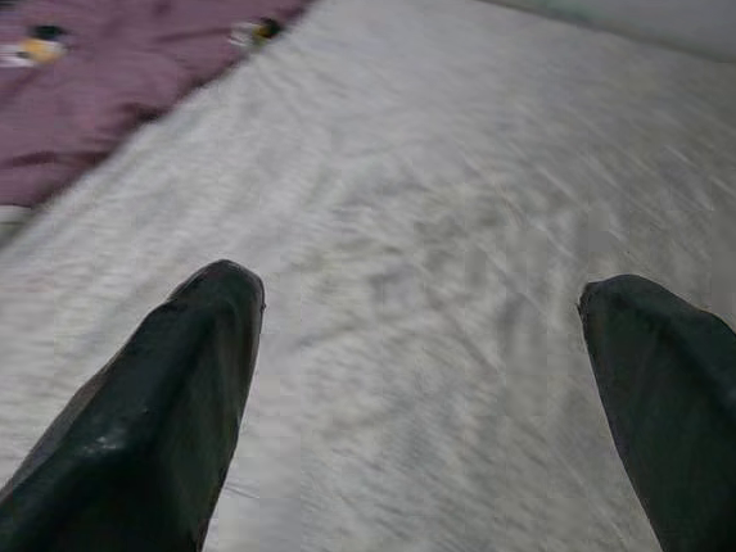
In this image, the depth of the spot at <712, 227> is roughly 70.8 centimeters.
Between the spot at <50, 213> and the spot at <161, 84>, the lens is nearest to the spot at <50, 213>.
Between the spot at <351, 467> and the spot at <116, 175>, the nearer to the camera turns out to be the spot at <351, 467>.
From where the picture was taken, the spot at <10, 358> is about 46.2 centimeters away.
